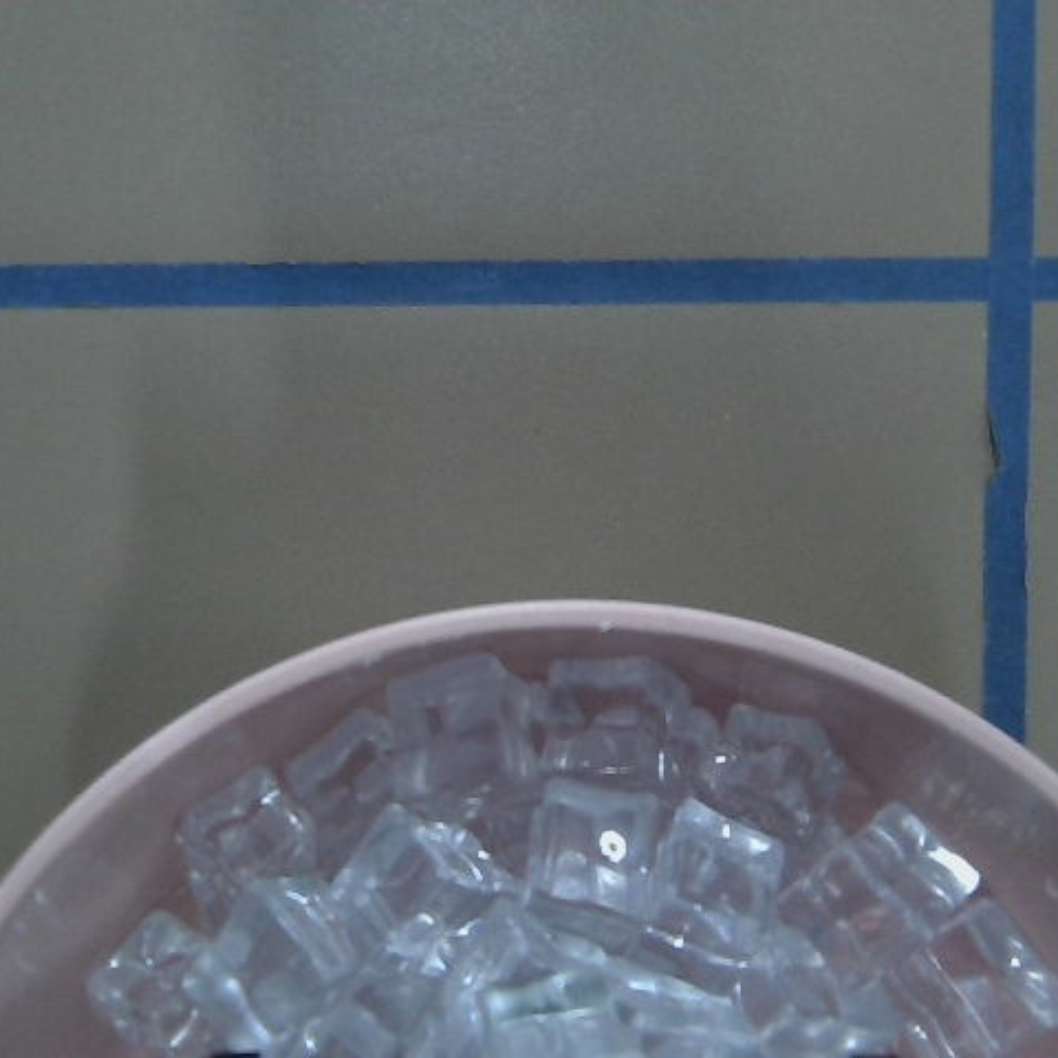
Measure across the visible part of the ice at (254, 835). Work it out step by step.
Actual span ≈ 2.4 cm
Endpoints: (187, 877), (300, 808)
Span in pixels = √((300 − 187)² + (877 − 808)²) = 132 px
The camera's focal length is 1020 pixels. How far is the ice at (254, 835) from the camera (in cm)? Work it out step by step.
Distance = focal length × actual span / span in pixels = 1020 × 2.4 / 132 = 18.5 cm
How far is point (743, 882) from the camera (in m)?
0.18
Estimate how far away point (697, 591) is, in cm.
23.5
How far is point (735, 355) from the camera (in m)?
0.23
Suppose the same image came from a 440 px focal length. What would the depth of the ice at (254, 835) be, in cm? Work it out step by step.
Distance = focal length × actual span / span in pixels = 440 × 2.4 / 132 = 8.0 cm
